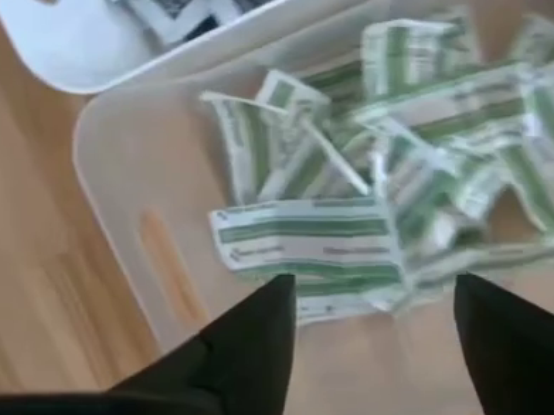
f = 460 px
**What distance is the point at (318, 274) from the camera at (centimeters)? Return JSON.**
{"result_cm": 19.2}

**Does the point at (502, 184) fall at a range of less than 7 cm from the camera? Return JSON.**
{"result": false}

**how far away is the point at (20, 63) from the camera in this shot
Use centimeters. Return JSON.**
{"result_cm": 25.1}

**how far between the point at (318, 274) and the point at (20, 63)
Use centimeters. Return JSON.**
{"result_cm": 18.8}

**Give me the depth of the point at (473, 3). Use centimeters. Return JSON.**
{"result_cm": 17.4}

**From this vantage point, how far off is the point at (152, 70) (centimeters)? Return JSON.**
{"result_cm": 14.6}

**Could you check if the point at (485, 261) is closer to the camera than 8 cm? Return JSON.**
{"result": false}

